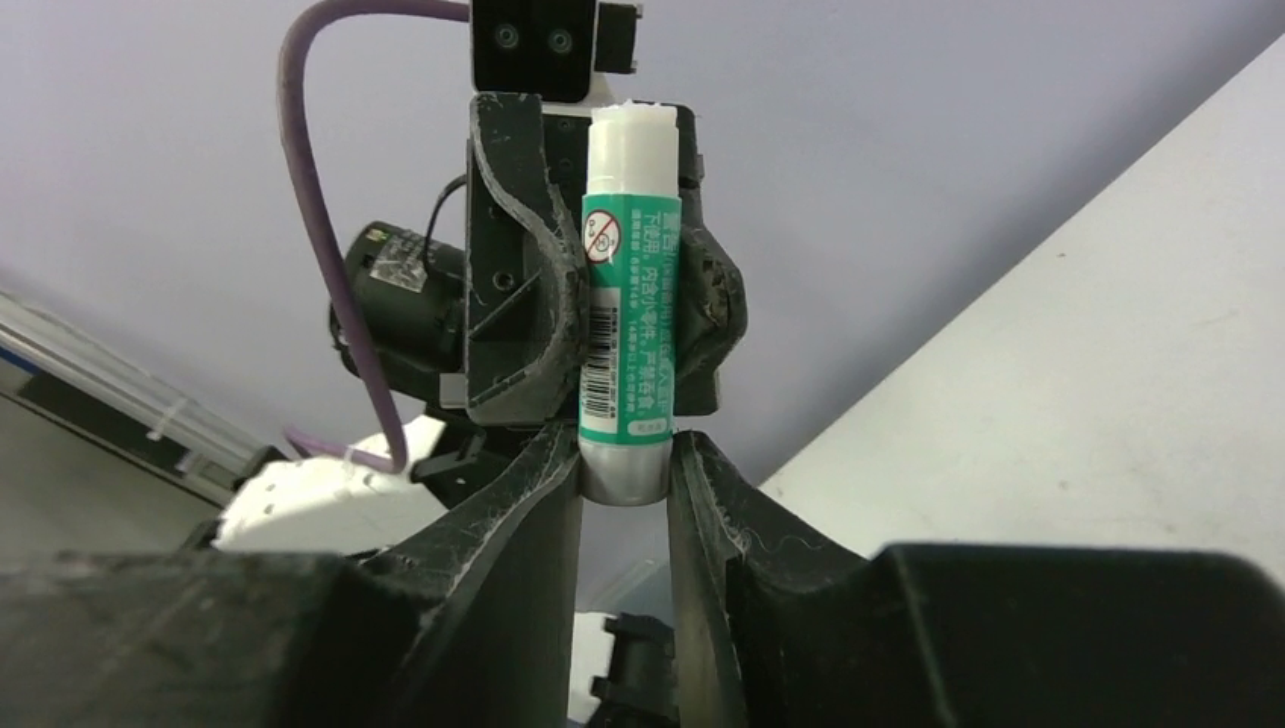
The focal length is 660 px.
Compared to 0.03 m, is the green label wider? Answer yes or no.
No.
Along its longest axis, how long is the green label? No need to be exact. Reply in plain English.
I'd put the green label at 0.05 m.
So how far away from us is the green label in this picture? No need to be exact. Reply in plain English.
About 0.12 m from the camera.
